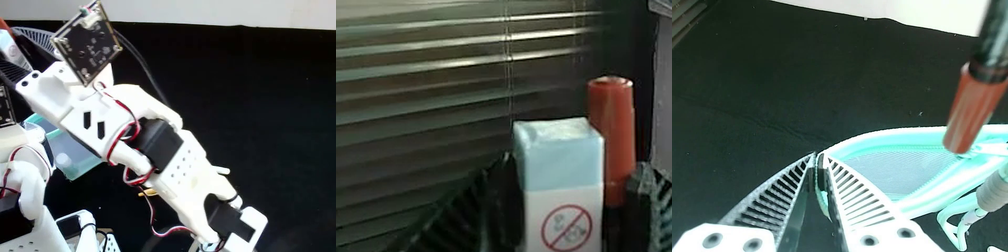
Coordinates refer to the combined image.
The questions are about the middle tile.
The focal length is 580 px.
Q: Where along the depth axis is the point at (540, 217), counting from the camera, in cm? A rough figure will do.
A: About 12 centimetres
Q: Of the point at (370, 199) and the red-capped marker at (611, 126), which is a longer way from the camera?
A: The point at (370, 199)
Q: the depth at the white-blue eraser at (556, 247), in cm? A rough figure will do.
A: About 12 centimetres
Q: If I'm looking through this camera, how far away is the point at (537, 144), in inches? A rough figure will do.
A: About 4 inches
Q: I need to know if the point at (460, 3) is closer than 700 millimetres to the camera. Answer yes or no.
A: Yes
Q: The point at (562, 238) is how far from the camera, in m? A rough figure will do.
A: About 0.12 metres
